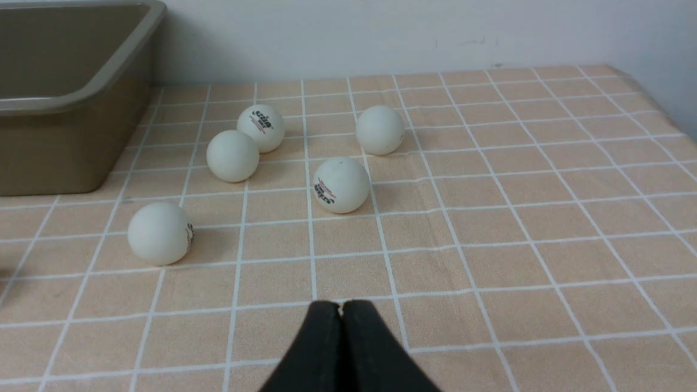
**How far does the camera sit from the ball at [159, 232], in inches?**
Close to 13.1 in.

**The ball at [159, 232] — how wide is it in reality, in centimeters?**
Probably around 3.9 cm.

